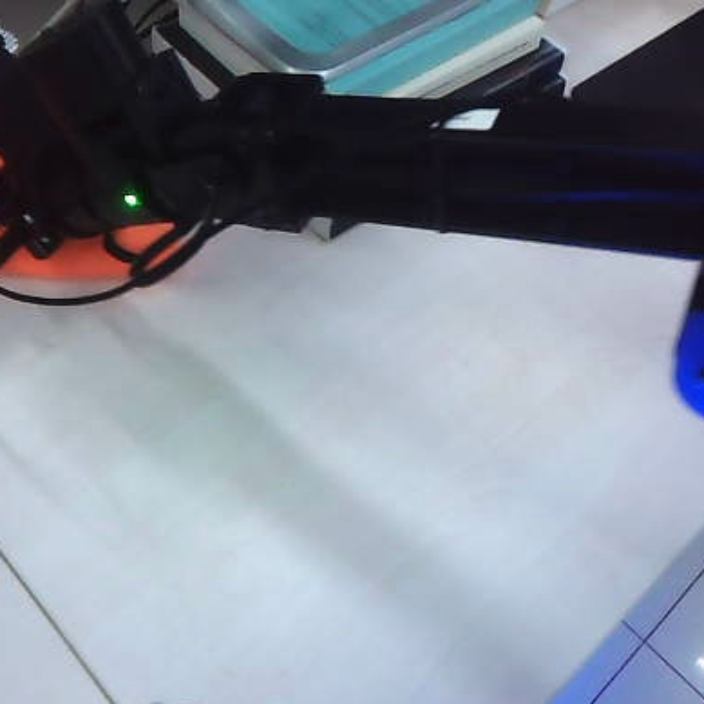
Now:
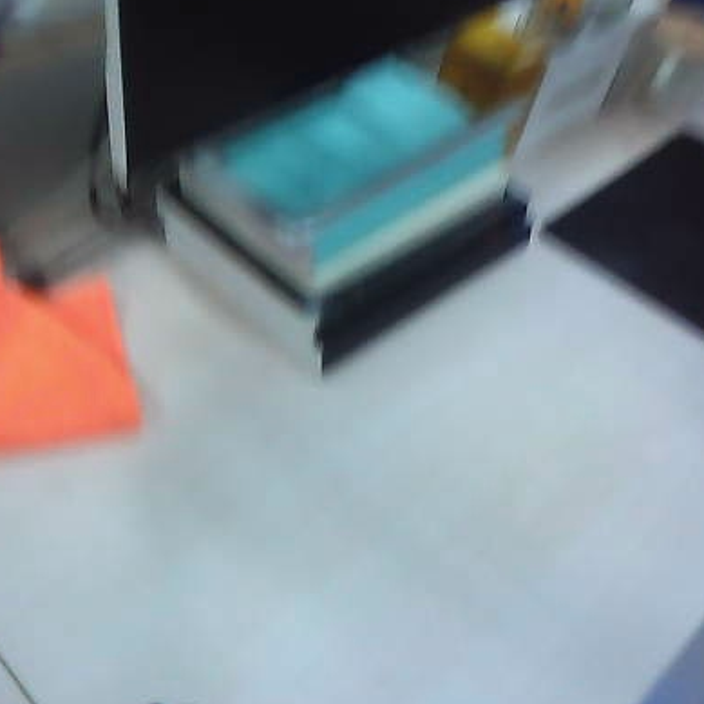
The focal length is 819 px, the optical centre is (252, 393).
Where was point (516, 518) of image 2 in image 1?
[530, 397]
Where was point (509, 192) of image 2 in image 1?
[545, 40]
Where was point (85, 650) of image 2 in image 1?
[70, 516]
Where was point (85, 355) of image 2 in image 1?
hidden
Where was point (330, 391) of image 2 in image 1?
[337, 256]
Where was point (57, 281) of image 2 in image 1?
hidden
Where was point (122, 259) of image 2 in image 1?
hidden
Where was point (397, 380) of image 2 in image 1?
[410, 247]
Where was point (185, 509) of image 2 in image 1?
[178, 374]
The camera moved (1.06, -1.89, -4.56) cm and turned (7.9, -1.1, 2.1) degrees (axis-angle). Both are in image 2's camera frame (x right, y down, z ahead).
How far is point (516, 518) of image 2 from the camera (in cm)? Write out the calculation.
Same point in image 1: (530, 397)
Lens distortion: small
Without the rotation = (530, 397) rotated by (-7.9, 1.1, -2.1) degrees = (552, 500)
Parallax in x = 552 - 516 = 36 px
Pixels from centre = 552 - 252 = 300 px
Depth = (focal length × move right - pixels from centre × move ahead) / parallax = (819 × 1.06 - 300 × (-4.56)) / 36 = (868.14 - (-1368)) / 36 = 2236.14 / 36 = 62.1 cm
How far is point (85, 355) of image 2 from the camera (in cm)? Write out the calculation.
Same point in image 1: hidden, so can't triangulate
Depth ≈ 64.0 cm
